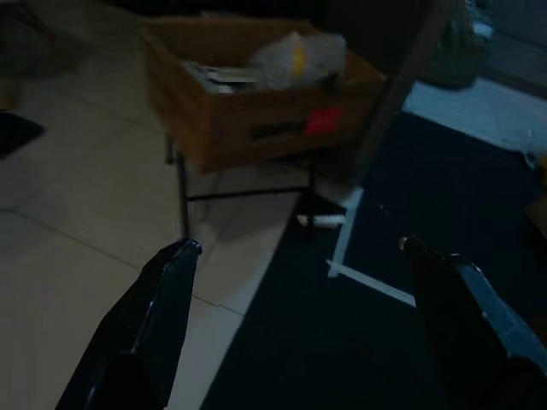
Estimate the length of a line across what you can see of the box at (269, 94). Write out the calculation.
True size ≈ 53.3 cm
Opposite edges: (149, 94), (378, 94)
Apparent size = 378 - 149 = 229 px
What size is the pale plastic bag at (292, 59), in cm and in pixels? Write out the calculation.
True size ≈ 19.8 cm
Opposite edges: (251, 65), (346, 53)
Apparent size = √((346 - 251)² + (65 - 53)²) = 96 px
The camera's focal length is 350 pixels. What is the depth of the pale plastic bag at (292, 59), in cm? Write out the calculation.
Distance from the camera = focal length × true size / apparent size = 350 × 19.8 / 96 = 72.2 cm
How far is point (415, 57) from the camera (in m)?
1.003
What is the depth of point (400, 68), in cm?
103.6
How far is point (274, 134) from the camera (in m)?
0.733
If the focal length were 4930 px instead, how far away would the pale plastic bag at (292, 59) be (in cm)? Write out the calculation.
Distance from the camera = focal length × true size / apparent size = 4930 × 19.8 / 96 = 1016.8 cm
